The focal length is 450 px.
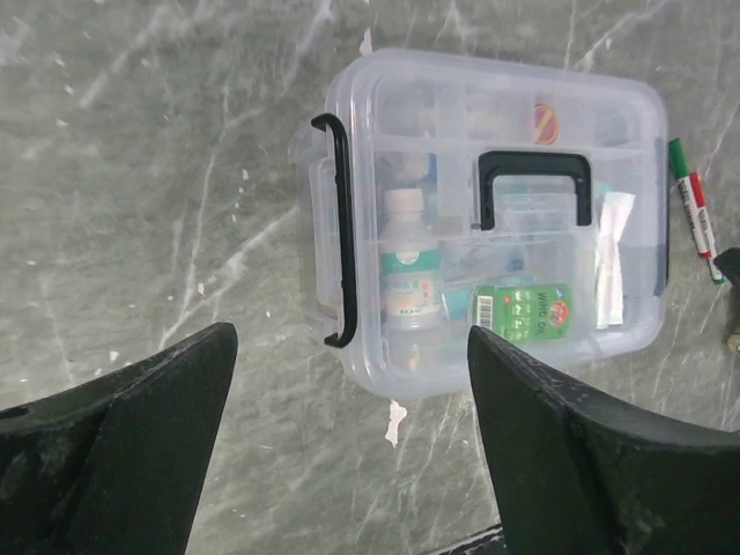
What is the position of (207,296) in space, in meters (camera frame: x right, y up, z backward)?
(-0.109, -0.011, -0.305)

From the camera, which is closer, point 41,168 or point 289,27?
point 41,168

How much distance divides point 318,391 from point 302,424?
0.027 meters

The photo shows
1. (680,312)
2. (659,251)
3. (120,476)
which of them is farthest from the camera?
(680,312)

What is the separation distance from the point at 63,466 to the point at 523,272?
227 millimetres

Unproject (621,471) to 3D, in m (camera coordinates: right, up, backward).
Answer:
(0.037, -0.028, -0.065)

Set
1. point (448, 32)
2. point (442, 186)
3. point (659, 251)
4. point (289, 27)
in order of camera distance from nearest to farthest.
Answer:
point (442, 186), point (659, 251), point (289, 27), point (448, 32)

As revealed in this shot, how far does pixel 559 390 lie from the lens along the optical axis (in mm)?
93

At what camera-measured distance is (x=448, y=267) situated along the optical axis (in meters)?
0.230

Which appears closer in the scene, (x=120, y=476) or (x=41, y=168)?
(x=120, y=476)

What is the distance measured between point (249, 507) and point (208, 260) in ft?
0.591

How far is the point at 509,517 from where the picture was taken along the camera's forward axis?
10.9 cm

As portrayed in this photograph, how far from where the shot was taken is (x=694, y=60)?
493mm

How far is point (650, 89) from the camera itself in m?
0.272

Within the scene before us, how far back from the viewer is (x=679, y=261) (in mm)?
504

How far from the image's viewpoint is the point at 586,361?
27.2 cm

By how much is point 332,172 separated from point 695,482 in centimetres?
18.0

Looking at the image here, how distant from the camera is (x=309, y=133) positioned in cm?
32.5

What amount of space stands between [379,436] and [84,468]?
313 mm

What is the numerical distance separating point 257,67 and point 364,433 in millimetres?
282

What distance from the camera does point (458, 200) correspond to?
22.5 cm

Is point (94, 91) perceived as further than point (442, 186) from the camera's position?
Yes

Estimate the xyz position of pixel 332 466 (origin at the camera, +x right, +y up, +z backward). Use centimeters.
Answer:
(-2.8, -14.4, -35.0)
